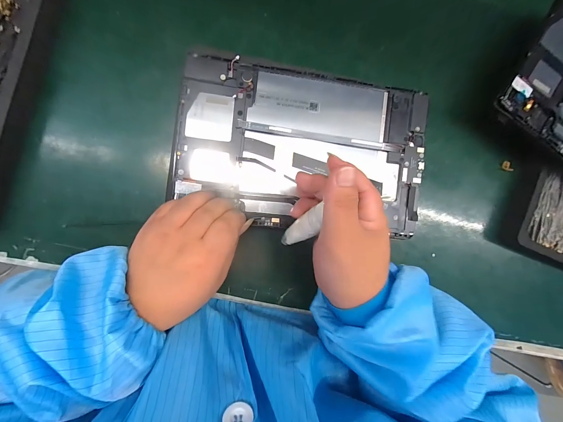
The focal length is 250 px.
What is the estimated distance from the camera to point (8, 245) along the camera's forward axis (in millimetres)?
232

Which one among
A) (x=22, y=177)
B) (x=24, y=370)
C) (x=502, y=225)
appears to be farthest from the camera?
(x=502, y=225)

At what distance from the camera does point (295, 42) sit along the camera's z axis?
10.56 inches

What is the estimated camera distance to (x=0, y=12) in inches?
8.57

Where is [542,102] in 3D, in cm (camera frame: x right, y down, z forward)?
(25.7, -10.7, 24.9)

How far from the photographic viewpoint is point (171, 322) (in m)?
0.197

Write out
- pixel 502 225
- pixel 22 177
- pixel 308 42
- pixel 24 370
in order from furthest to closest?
pixel 502 225, pixel 308 42, pixel 22 177, pixel 24 370

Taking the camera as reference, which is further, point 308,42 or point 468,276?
point 468,276

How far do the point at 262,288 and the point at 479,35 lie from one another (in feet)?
1.164

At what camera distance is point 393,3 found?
0.288 meters

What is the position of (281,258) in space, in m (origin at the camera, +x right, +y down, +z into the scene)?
(0.000, 0.052, 0.279)

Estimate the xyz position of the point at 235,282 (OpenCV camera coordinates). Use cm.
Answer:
(-4.9, 7.6, 26.7)

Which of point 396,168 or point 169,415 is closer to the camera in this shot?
point 169,415

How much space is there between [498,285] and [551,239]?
7.6cm

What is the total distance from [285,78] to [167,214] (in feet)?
0.546

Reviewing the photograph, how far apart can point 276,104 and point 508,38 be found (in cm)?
25.0

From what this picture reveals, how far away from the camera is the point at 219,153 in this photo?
0.236 meters

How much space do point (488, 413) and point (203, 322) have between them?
221 millimetres

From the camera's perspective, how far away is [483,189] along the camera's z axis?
0.294 meters

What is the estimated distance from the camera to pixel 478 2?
27.8 centimetres

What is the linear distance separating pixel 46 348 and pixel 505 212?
17.07 inches

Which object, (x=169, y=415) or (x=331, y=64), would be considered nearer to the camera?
(x=169, y=415)

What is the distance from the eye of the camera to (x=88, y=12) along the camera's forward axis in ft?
0.759
